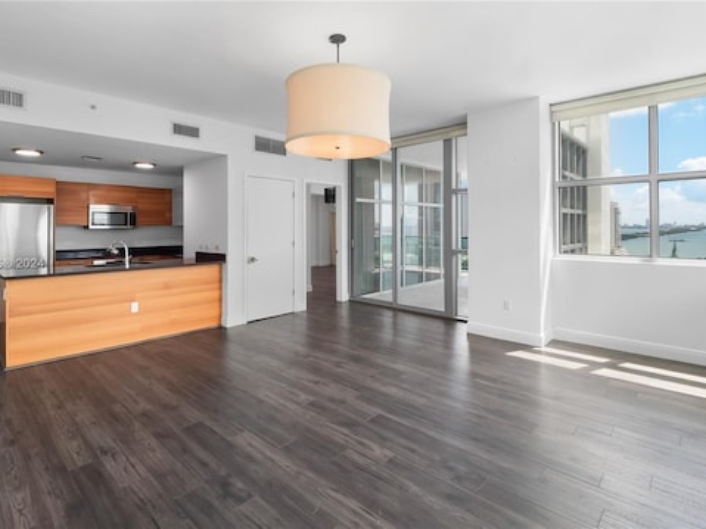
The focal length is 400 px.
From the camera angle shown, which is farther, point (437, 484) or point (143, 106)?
point (143, 106)

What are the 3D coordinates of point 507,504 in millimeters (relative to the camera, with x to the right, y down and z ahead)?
(740, 1162, 2010)

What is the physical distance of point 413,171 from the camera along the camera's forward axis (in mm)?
6772

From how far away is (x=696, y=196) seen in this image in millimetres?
4253

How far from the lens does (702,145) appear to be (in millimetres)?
4203

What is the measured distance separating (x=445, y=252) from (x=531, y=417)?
340 centimetres

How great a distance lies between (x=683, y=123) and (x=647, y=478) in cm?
370

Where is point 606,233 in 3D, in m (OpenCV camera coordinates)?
(2.89, -0.36, 4.84)

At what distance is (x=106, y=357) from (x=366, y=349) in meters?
2.78

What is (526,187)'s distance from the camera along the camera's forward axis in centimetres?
476

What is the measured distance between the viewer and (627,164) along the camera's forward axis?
15.1ft

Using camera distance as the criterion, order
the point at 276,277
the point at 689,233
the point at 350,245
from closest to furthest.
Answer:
1. the point at 689,233
2. the point at 276,277
3. the point at 350,245

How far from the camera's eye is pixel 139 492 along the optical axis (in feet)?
6.53

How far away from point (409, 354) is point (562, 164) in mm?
2954

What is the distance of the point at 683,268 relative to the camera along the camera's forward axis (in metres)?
4.20

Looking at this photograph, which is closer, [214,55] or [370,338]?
[214,55]

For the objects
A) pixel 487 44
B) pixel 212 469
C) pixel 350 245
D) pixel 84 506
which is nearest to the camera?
pixel 84 506

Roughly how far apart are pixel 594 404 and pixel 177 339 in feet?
14.2

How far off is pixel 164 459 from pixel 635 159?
17.1 feet

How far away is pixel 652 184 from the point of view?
443 cm

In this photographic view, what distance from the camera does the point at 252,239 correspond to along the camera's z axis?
19.0ft

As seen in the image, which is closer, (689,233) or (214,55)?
(214,55)

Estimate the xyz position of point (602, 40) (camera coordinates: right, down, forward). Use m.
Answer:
(1.96, -1.77, 3.34)
